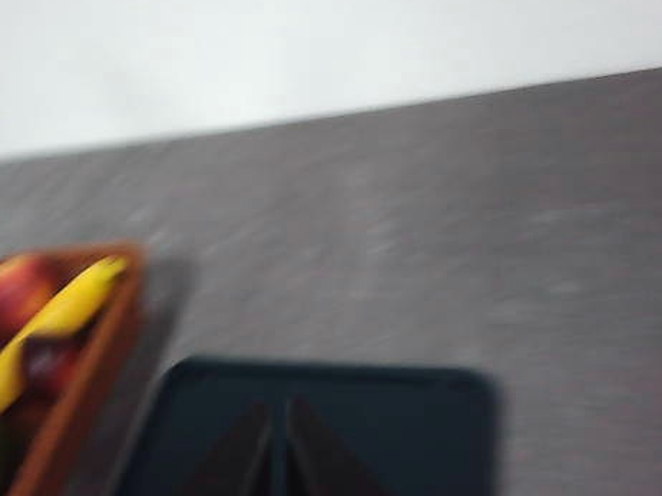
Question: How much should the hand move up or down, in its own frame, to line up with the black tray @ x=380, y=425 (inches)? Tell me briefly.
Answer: Go 7.7 inches down.

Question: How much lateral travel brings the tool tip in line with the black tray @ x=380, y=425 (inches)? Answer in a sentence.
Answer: Laterally, the black tray @ x=380, y=425 lies away from the gripper tips by 2.9 inches right.

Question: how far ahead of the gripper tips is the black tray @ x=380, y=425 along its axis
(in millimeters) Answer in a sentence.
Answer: The axial distance from the jaws to the black tray @ x=380, y=425 is 275 millimeters.

